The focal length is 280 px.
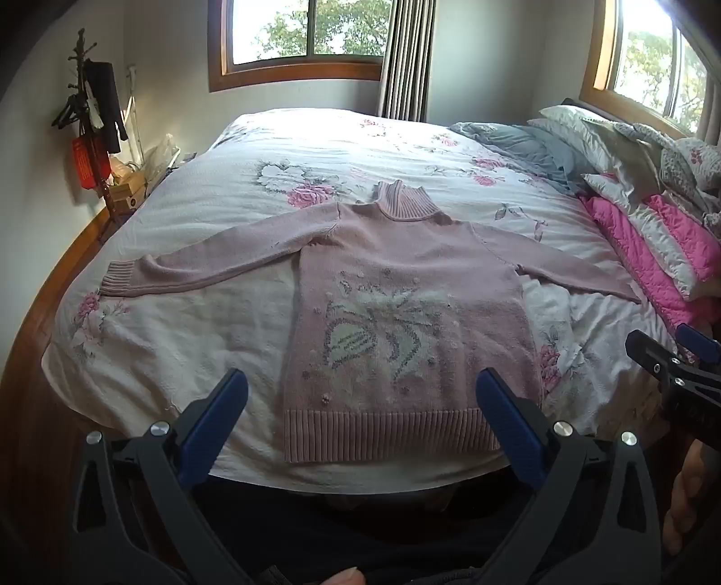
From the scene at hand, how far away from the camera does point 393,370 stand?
40.4 centimetres

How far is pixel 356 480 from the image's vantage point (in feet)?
1.119

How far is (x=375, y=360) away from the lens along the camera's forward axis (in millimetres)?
409

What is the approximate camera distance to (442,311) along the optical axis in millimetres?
460

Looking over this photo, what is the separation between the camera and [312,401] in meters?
0.358

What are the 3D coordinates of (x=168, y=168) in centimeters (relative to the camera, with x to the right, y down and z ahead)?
(-160.0, -105.6, 168.3)

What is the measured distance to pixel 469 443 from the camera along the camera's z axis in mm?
367

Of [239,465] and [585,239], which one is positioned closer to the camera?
[239,465]

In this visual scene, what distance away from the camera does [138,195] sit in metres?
1.661

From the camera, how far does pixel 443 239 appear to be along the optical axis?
60.0cm

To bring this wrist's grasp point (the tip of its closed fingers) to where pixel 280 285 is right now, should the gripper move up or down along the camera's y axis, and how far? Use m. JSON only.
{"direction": "up", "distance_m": 0.051}

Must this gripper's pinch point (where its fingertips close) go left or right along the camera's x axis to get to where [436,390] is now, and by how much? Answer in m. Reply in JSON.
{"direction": "right", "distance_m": 0.111}

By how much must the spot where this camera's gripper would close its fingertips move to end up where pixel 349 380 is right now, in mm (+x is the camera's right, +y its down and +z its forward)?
(-19, 86, 254)

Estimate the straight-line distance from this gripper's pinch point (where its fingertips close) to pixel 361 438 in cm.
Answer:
28.3

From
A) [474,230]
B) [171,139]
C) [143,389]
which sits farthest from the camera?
[171,139]

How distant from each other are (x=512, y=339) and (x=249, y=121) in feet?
4.680

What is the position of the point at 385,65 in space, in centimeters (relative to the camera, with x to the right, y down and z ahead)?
(16.3, -162.5, 143.4)

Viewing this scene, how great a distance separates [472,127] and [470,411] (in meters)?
1.423

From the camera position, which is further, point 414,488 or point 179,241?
point 179,241

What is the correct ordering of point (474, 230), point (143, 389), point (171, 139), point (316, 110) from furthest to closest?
point (171, 139) > point (316, 110) > point (474, 230) > point (143, 389)

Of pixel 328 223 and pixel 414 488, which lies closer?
pixel 414 488

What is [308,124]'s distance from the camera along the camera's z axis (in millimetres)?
1039

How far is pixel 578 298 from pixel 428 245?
0.398 metres

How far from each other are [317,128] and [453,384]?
1101 millimetres

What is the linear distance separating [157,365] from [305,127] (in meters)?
1.081

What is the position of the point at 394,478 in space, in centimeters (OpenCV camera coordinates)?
(4.8, 27.8, 35.3)

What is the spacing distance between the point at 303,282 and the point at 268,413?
0.696ft
